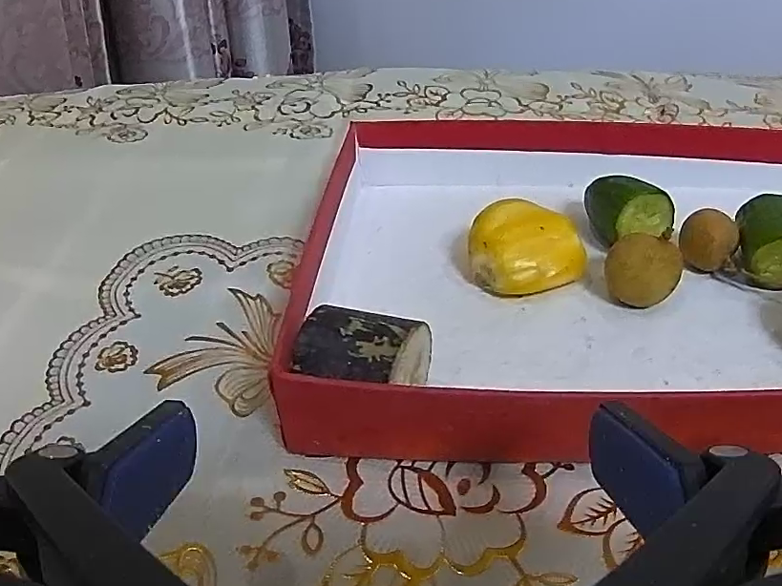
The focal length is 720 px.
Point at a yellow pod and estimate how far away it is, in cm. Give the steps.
Location: (524, 248)
Edge pixels: (468, 247), (583, 247)
Apparent span = 583 - 468 = 115 px
Real span ~ 4.5 cm
Distance = focal length * real span / apparent span = 720 * 4.5 / 115 = 28.2 cm
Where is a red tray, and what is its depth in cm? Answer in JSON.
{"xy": [715, 365], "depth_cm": 23.8}
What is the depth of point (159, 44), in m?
0.799
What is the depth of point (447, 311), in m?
0.271
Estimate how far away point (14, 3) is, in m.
0.661
